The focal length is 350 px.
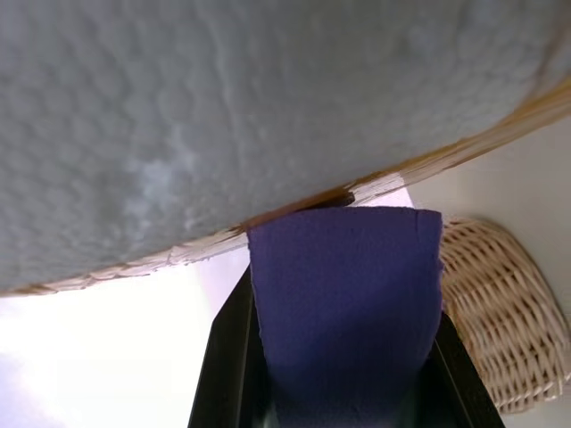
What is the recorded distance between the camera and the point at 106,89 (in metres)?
0.042

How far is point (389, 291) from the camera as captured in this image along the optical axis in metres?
0.061

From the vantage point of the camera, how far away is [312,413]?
6.5 cm

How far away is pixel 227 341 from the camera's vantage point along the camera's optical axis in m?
0.065

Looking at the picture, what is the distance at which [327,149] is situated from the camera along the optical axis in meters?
0.054

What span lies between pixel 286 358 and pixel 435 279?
1.16 inches

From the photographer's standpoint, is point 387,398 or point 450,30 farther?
point 387,398

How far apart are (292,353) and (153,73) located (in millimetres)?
49

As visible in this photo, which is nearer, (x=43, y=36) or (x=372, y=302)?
(x=43, y=36)

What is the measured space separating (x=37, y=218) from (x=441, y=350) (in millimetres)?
72

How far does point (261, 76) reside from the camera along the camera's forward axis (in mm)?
43

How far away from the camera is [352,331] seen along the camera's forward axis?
6.2cm

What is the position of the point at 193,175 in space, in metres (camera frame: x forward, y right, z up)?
(0.053, -0.014, 0.006)

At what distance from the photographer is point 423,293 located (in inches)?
2.41

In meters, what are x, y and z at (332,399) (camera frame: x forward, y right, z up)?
(0.064, 0.009, -0.034)

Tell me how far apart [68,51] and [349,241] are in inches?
1.82

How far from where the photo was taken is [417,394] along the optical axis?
0.218 feet

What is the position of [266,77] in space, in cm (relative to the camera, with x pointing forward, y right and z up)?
(4.4, -0.2, 1.7)

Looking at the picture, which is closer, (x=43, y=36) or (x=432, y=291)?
(x=43, y=36)
